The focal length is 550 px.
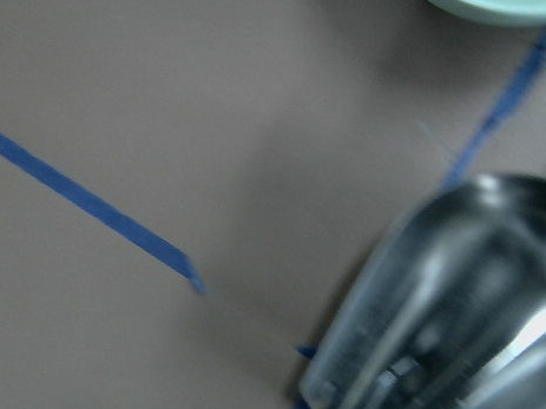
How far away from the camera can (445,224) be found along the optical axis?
0.729ft

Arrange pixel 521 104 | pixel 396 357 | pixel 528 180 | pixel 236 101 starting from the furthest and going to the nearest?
pixel 236 101 → pixel 521 104 → pixel 396 357 → pixel 528 180

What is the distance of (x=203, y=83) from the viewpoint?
0.281 m

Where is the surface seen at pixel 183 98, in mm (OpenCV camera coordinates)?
(-46, -54, 283)

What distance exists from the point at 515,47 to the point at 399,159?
76mm

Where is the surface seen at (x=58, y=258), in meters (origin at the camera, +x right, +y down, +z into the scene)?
(-0.111, 0.028, 0.288)

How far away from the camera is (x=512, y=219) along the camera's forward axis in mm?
218

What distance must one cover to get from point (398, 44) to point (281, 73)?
0.059 metres

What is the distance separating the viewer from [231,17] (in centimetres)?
28.1

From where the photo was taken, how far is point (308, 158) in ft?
0.884

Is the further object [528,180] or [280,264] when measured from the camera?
[280,264]

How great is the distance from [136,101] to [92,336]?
12.2 cm

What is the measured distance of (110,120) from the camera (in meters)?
0.289

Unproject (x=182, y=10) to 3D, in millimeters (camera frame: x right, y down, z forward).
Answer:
(-47, -100, 286)

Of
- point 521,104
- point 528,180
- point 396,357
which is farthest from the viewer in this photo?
point 521,104

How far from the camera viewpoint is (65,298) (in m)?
0.286

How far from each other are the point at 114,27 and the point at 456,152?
18.6 centimetres

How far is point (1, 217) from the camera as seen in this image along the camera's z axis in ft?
0.969

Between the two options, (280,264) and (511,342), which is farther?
(280,264)

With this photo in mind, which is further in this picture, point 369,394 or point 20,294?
point 20,294

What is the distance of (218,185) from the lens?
277 millimetres

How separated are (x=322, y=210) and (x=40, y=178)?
14.9cm

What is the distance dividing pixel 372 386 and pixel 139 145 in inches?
6.47
